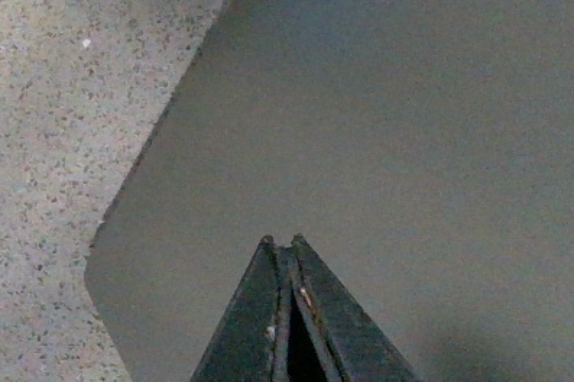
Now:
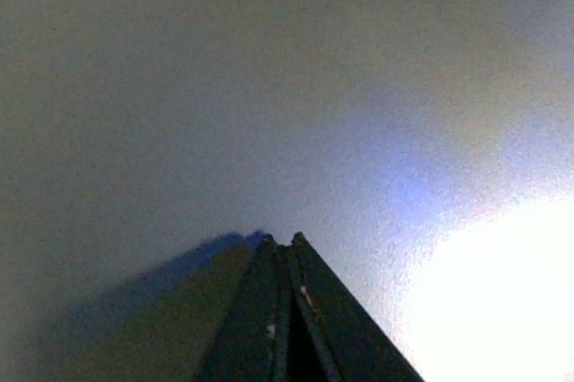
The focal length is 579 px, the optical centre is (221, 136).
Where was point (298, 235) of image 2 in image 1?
on the gripper
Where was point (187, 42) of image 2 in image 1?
[388, 256]
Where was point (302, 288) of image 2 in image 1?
on the gripper
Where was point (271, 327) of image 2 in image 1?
on the gripper
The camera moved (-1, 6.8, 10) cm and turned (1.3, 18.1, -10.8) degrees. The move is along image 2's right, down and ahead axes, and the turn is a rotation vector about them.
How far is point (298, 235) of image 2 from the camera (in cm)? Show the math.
In image 1: it moves with the camera, so can't triangulate
Estimated depth ≈ 9.4 cm
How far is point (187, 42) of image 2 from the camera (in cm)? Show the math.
In image 1: (388, 256)
Lens distortion: small
With the camera's turn undone = (388, 256) rotated by (-1.3, -18.1, 10.8) degrees = (176, 277)
Parallax in y = 277 - 42 = 235 px
Pixels from centre = 277 - 136 = 141 px
Depth = (focal length · move down - pixels from centre · move ahead) / parallax = (579 · 6.8 - 141 · 10) / 235 = (3937.2 - 1410) / 235 = 2527.2 / 235 = 10.8 cm
